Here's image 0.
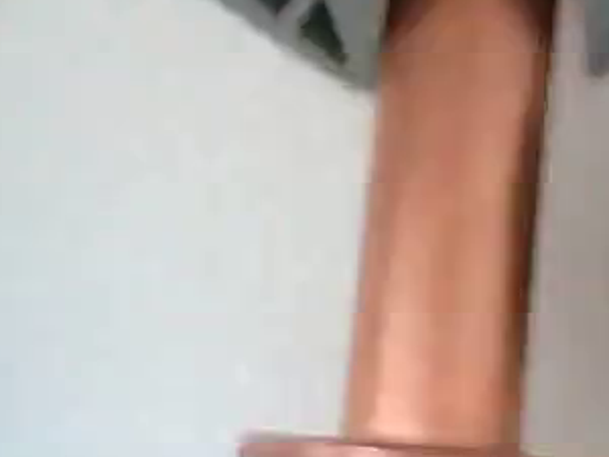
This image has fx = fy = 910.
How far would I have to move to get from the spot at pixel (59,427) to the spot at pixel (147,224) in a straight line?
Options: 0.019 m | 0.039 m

0.039 m

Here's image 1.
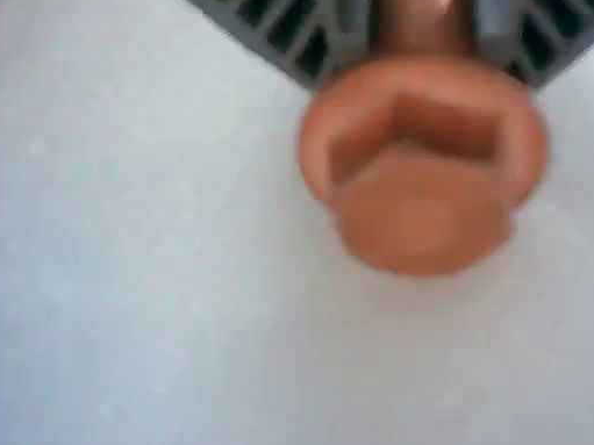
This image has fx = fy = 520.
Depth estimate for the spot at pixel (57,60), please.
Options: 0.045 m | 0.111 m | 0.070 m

0.111 m

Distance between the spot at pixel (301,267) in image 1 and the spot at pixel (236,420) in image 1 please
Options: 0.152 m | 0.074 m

0.074 m

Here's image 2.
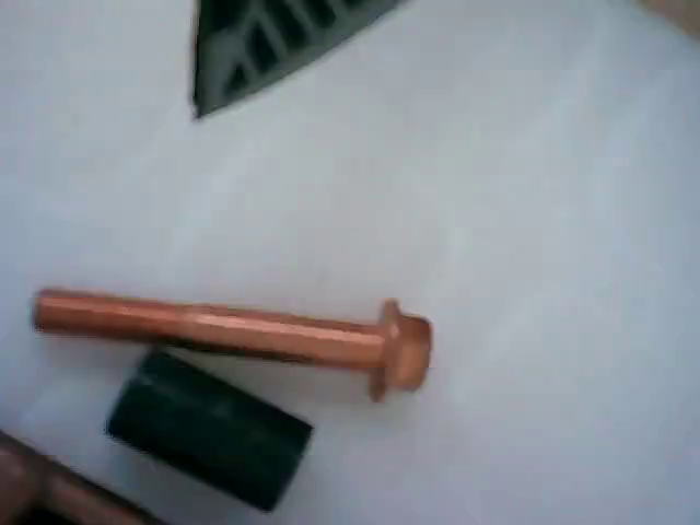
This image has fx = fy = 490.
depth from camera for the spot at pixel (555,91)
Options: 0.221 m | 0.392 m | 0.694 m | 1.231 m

0.221 m

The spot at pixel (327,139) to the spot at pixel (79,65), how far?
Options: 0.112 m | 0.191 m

0.112 m

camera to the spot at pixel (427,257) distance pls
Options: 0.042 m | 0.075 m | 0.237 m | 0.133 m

0.237 m

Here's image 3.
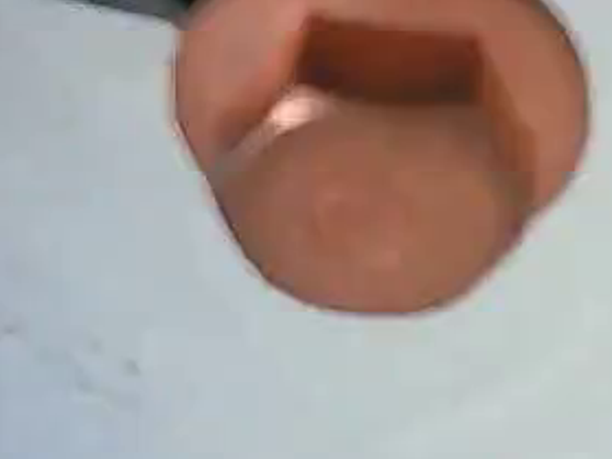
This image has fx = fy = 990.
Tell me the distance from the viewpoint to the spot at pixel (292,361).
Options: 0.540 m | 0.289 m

0.289 m

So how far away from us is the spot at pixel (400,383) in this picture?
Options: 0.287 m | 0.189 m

0.287 m

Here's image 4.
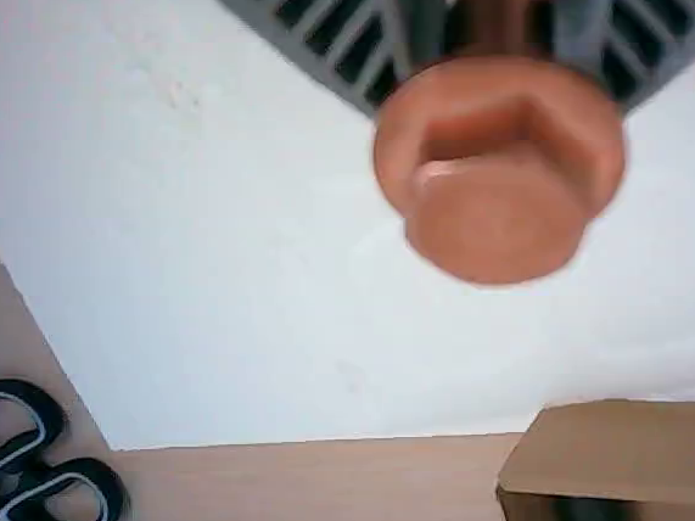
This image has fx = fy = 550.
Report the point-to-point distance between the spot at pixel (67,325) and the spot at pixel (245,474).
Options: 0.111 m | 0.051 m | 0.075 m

0.111 m

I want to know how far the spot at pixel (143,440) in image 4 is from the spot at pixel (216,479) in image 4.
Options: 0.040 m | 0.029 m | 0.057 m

0.040 m

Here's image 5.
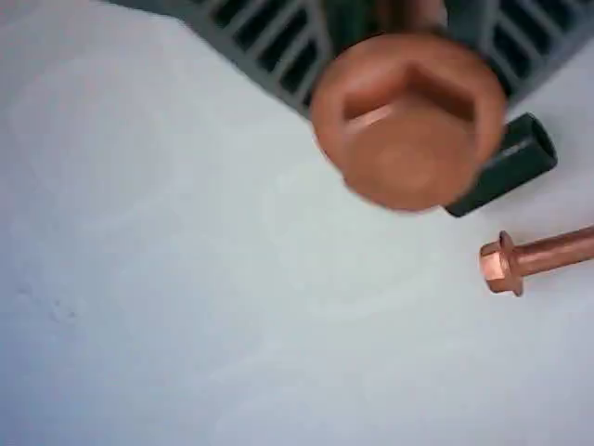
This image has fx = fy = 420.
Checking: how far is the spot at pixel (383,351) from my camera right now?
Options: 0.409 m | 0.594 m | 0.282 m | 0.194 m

0.282 m

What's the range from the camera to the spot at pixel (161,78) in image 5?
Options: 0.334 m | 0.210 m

0.334 m

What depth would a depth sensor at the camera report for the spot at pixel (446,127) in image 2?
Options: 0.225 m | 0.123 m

0.225 m

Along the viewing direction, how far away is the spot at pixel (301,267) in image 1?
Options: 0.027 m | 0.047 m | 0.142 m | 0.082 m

0.142 m

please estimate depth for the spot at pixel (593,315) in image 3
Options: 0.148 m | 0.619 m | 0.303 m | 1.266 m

0.303 m

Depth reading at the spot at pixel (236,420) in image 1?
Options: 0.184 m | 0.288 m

0.184 m

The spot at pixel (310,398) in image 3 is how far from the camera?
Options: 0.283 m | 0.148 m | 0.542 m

0.283 m

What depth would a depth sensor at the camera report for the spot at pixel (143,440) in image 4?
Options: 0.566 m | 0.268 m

0.268 m

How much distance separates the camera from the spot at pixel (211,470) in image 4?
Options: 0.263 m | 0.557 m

0.263 m

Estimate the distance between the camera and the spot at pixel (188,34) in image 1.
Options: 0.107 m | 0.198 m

0.107 m

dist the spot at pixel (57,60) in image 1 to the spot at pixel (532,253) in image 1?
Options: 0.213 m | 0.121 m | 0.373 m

0.121 m

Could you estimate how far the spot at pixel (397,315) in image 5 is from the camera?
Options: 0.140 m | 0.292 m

0.292 m

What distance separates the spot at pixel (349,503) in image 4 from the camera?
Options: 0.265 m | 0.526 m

0.265 m

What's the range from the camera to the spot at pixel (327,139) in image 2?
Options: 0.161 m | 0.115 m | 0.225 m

0.225 m

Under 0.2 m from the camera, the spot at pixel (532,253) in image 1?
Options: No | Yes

Yes

